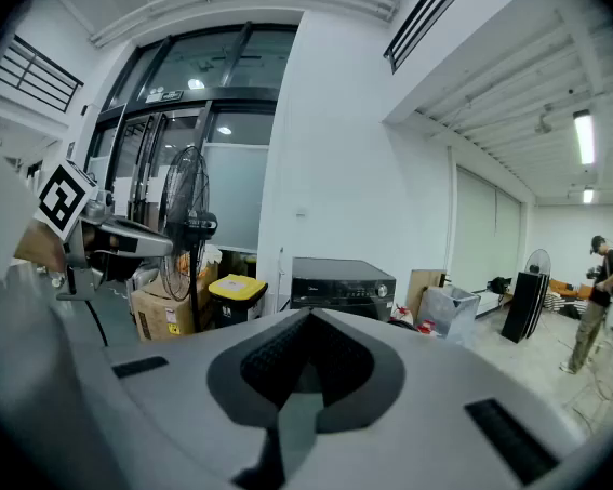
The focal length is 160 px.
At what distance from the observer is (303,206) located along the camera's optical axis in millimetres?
1482

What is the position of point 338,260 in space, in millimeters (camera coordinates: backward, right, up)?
(-1269, 254, -120)

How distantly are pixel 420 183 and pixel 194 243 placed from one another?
222.2 cm

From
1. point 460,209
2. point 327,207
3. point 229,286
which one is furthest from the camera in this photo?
point 460,209

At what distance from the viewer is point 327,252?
5.132 ft

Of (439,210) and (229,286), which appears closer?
(229,286)

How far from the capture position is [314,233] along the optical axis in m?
1.527

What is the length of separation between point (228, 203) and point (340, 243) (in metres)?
1.293

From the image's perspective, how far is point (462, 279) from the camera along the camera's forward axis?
6.916 ft

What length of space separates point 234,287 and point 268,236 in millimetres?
527

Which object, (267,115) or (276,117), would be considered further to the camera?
(267,115)

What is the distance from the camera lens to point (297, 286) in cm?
80.5

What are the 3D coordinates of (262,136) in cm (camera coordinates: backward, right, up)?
(-168.1, -54.3, 127.8)

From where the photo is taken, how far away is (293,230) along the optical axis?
150.2cm

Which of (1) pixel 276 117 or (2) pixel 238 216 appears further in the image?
(2) pixel 238 216

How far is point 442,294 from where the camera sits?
1.427 meters

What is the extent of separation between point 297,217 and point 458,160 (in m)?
2.604

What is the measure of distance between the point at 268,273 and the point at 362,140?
165.0cm

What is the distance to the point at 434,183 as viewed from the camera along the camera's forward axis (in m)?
1.628

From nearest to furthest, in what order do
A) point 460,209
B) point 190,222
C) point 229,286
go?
1. point 190,222
2. point 229,286
3. point 460,209

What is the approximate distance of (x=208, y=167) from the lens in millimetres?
1629

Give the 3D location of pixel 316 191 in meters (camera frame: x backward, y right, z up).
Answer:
(-1.478, 0.090, 0.496)

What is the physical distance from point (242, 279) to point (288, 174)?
104.4 centimetres
